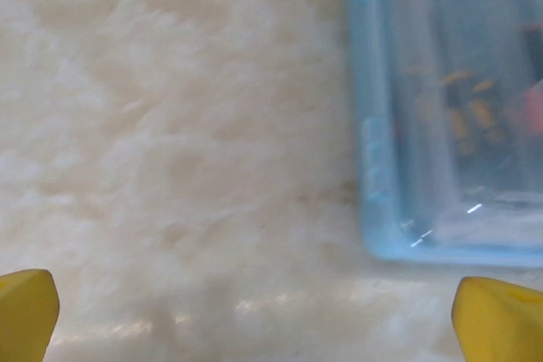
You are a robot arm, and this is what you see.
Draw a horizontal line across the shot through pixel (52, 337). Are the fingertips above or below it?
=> above
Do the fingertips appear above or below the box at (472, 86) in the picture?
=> below
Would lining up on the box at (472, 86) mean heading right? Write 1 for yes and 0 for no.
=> 1
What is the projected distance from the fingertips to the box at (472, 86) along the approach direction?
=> roughly 16.2 cm
